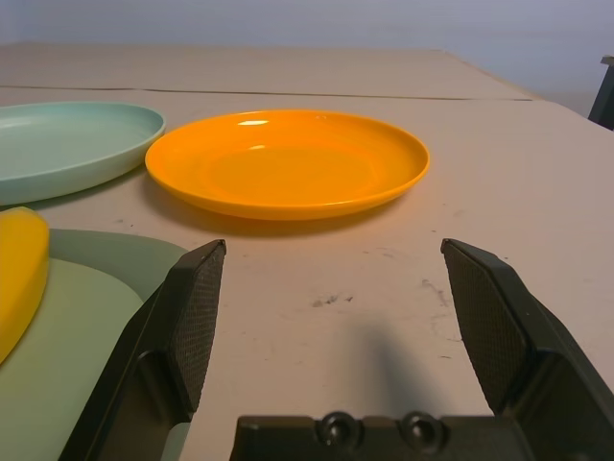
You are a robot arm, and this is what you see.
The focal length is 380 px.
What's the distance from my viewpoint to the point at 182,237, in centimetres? Maybe 21.9 centimetres.
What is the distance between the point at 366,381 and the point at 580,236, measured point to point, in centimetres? ~17.2 centimetres
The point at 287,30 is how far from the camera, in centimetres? It's 77.4 centimetres away.
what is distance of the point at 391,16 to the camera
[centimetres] Around 77.1 centimetres.
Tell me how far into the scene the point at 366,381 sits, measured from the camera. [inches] Roughly 5.6 inches from the viewpoint.
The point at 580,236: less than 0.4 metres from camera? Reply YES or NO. YES
